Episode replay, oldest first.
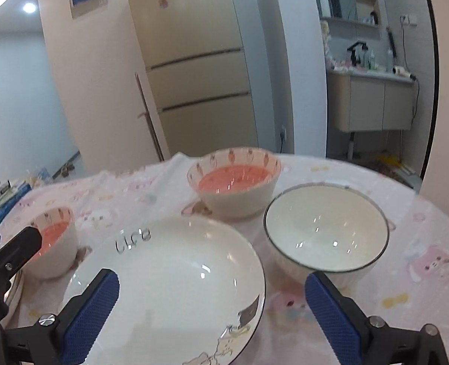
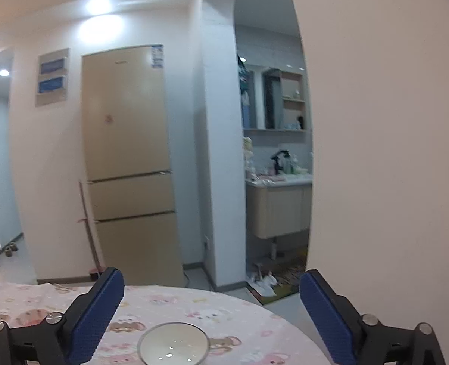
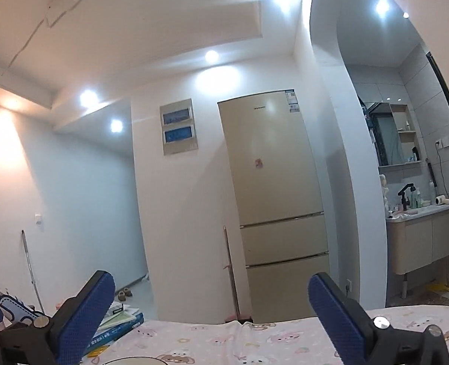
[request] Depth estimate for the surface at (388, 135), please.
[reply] about 1.72m
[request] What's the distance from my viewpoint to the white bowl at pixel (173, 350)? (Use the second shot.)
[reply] about 0.31m
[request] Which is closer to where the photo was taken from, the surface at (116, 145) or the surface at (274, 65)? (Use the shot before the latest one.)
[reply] the surface at (116, 145)
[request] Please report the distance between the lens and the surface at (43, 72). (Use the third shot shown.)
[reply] about 1.57m
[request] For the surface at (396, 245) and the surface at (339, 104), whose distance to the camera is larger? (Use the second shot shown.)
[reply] the surface at (339, 104)
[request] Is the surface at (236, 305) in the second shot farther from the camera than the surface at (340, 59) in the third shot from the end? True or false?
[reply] false
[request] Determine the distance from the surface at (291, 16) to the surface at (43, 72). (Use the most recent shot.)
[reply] about 2.33m
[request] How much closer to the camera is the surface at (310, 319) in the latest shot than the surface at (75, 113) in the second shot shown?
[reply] 1.00m
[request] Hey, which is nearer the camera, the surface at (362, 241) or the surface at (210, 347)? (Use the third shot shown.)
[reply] the surface at (210, 347)
